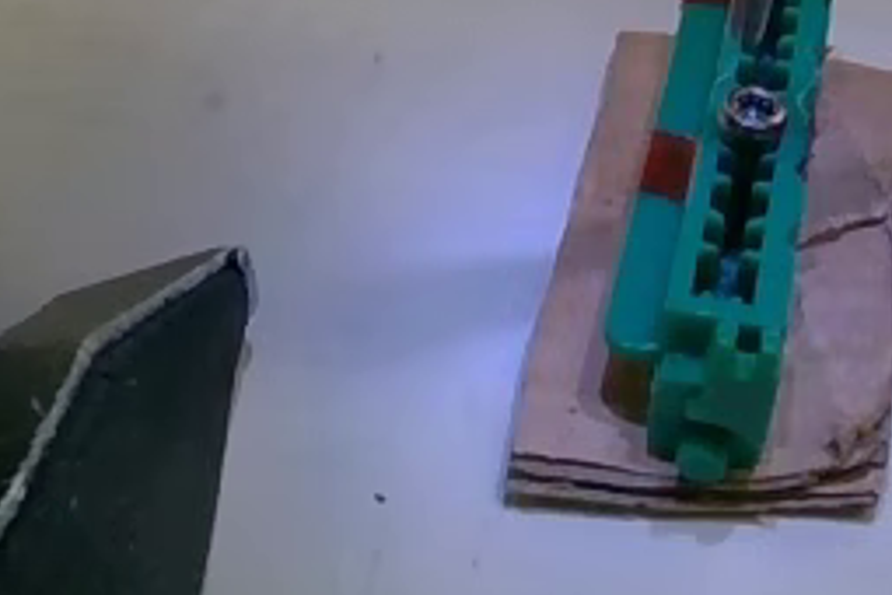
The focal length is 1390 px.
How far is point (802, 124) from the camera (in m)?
0.096
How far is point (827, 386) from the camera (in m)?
0.100
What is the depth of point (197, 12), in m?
0.137
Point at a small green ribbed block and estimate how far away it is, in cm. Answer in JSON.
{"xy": [708, 257], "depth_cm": 8.9}
